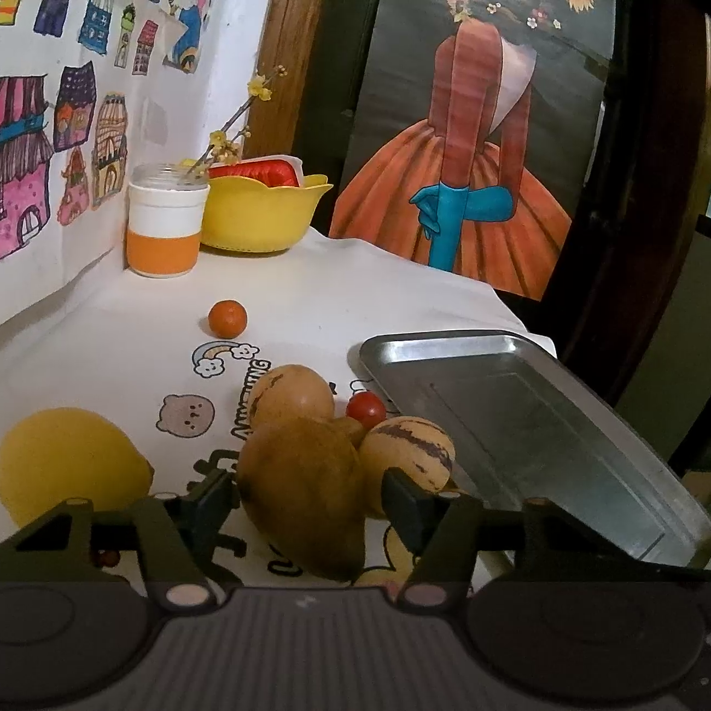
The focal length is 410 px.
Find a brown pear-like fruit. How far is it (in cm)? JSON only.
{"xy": [298, 470], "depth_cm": 14.0}
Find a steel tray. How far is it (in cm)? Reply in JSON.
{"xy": [529, 430], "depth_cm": 27.2}
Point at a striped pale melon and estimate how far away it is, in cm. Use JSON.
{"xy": [417, 445], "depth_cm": 16.8}
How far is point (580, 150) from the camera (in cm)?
70.9
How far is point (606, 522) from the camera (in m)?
0.200
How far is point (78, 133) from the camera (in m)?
0.217
